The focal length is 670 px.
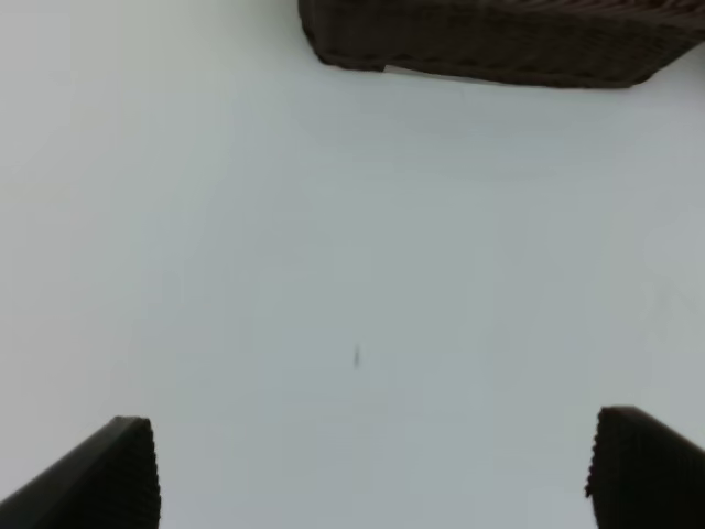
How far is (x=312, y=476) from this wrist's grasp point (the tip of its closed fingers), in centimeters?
25.6

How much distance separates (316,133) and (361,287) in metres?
0.106

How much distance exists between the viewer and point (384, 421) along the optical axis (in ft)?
1.244

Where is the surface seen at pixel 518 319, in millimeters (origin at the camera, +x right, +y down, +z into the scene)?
(98, 31, 410)

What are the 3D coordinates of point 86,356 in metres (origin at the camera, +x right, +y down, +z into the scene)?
(-0.148, 0.048, 0.367)

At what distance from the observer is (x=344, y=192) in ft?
1.378

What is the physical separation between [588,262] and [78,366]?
1.019 feet

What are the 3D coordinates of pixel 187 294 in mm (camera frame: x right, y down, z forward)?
(-98, 15, 386)

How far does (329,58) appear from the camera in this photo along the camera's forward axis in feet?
1.428

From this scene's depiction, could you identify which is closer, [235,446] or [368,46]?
[235,446]

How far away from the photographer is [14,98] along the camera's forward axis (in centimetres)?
40.7

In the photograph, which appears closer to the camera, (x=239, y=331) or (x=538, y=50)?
(x=239, y=331)

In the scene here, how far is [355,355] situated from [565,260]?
0.150 m

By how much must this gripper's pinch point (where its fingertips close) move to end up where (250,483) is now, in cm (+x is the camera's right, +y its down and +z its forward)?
(-6.1, 8.4, 23.5)

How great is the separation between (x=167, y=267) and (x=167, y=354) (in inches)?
2.01

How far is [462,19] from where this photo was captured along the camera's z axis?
1.264ft

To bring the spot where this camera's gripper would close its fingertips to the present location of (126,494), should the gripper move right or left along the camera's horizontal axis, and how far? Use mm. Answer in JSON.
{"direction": "left", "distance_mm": 40}

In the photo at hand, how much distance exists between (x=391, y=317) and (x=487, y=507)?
118 millimetres

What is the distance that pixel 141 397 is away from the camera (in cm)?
36.5

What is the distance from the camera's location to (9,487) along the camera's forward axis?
34.2cm

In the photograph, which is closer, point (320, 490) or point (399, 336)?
point (320, 490)

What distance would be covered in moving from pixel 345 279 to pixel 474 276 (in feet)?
0.265

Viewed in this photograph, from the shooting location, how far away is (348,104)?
44.0 centimetres

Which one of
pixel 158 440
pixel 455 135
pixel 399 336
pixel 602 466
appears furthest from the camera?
pixel 455 135

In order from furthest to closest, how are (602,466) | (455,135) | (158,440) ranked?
(455,135) → (158,440) → (602,466)

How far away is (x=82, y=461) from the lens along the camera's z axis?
3.98 inches

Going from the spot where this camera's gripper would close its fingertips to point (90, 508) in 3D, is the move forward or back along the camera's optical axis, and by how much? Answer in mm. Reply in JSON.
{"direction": "back", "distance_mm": 29}
